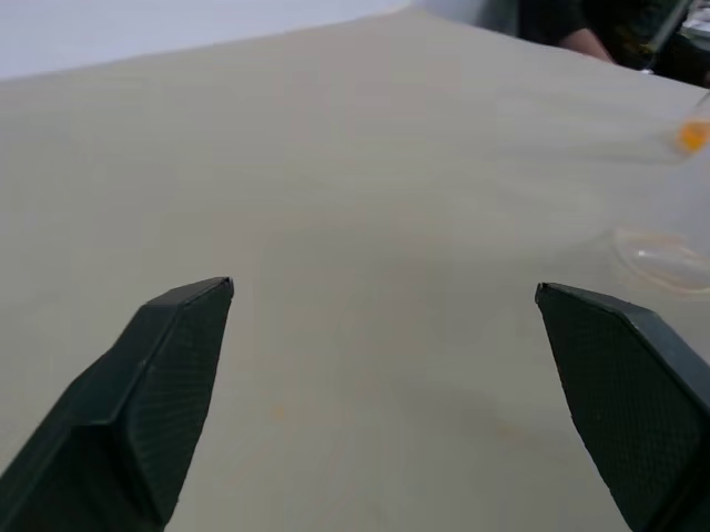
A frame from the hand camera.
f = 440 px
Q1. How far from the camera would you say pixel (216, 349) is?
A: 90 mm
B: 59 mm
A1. A

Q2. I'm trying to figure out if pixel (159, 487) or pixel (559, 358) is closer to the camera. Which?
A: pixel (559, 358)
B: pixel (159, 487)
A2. B

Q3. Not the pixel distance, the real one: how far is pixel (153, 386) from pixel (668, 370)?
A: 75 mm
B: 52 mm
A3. A

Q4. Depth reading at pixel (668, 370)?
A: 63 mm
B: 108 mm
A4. A

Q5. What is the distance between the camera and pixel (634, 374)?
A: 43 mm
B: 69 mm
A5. B

